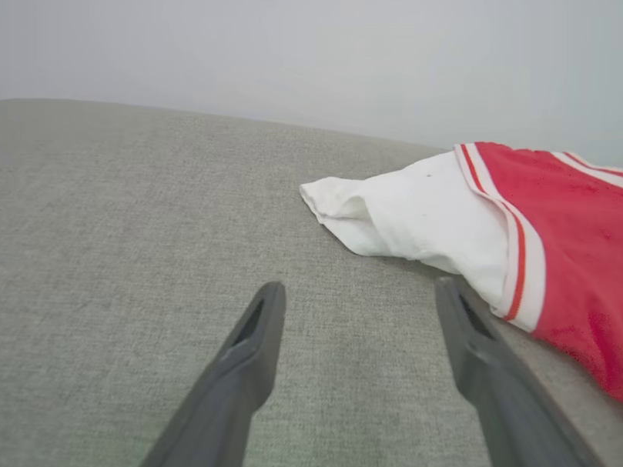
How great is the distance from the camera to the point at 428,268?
0.207 meters

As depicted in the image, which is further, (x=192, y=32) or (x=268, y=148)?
(x=192, y=32)

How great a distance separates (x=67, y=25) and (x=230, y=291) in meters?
0.434

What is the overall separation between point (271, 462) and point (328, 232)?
125 millimetres

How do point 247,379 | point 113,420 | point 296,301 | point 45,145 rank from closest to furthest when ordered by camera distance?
point 247,379
point 113,420
point 296,301
point 45,145

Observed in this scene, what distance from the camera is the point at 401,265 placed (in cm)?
20.9

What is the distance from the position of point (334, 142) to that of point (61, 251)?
20.8cm

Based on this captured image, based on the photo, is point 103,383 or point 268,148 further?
point 268,148

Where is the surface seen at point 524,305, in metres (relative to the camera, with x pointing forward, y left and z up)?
(0.166, -0.099, -0.034)

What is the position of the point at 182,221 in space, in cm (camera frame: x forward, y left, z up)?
(22.8, 7.3, 0.7)

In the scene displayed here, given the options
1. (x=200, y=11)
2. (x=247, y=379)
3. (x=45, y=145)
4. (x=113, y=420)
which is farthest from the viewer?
(x=200, y=11)

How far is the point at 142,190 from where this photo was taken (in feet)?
0.822

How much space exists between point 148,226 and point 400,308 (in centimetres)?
14.5

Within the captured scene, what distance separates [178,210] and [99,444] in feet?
0.426

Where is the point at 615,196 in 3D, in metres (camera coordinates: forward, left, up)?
(0.229, -0.204, 0.025)

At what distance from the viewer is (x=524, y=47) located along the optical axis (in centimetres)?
42.7

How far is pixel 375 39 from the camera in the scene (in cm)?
43.6

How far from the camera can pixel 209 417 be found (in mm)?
68

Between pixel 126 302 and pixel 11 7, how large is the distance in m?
0.448

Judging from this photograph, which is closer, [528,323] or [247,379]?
[247,379]

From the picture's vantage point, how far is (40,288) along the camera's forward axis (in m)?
0.187

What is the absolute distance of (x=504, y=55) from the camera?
1.426 ft

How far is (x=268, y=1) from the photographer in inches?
16.57
